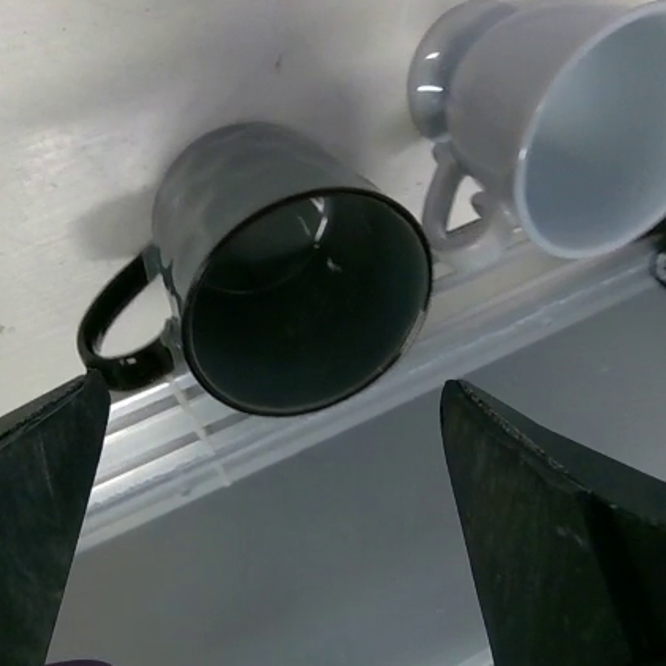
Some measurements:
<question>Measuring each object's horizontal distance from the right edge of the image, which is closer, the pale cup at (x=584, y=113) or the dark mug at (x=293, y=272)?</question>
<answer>the pale cup</answer>
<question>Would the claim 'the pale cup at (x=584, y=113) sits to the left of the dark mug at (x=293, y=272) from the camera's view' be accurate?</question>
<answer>no</answer>
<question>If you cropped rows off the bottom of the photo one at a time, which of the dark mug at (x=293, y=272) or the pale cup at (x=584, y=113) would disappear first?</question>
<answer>the dark mug</answer>
